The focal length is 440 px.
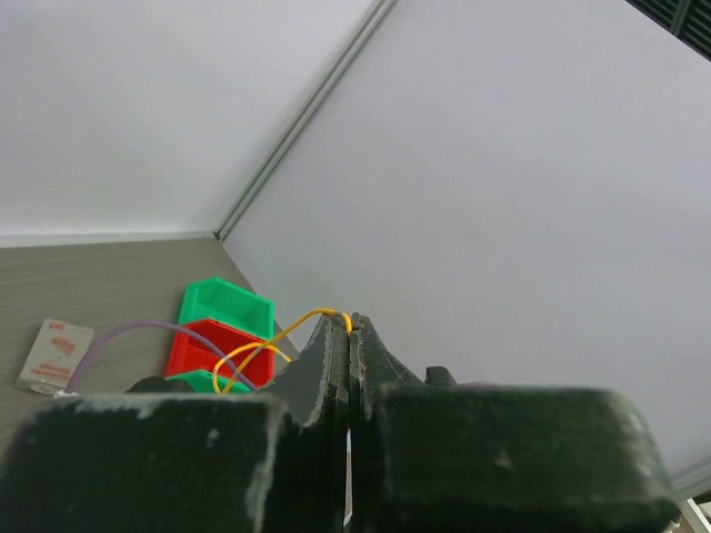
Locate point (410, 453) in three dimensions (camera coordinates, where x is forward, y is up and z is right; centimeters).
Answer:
(3.2, -1.3, 0.4)

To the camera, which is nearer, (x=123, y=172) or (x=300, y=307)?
(x=123, y=172)

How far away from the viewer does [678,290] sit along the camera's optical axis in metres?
0.695

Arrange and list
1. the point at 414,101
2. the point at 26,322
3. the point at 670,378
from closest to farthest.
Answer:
the point at 26,322
the point at 670,378
the point at 414,101

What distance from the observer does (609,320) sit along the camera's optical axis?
0.749 metres

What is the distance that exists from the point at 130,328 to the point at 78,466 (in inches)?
33.29

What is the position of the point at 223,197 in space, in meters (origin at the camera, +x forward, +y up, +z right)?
(1.084, 0.179, -0.330)

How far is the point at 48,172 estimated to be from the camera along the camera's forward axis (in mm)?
719

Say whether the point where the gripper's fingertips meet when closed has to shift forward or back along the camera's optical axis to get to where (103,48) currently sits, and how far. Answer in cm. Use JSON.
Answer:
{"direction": "forward", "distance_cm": 47.8}

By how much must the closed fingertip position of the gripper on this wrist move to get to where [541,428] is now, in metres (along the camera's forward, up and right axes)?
(-0.117, 0.006, 0.017)

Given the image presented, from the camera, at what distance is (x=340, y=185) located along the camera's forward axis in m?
0.993

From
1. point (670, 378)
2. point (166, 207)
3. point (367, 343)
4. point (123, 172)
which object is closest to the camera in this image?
point (367, 343)

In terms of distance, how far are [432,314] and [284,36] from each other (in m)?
0.617

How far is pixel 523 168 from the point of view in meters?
0.797

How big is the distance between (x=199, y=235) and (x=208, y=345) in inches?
14.78

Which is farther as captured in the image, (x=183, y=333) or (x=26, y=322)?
(x=183, y=333)

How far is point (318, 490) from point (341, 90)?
3.294 feet

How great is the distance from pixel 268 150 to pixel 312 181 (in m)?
0.137

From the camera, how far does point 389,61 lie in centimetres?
90.7

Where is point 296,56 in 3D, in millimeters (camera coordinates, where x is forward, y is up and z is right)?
(873, 429, -122)

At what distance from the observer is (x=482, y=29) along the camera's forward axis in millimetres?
810

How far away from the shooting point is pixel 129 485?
30 millimetres

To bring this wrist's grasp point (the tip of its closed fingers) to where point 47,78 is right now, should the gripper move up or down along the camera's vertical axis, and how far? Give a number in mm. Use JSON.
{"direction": "up", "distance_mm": 287}

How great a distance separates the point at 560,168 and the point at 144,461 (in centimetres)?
84.8

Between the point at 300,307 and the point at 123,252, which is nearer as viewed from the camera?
the point at 123,252

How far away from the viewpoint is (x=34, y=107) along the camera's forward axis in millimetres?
627

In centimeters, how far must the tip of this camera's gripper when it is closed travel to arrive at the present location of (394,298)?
80.7
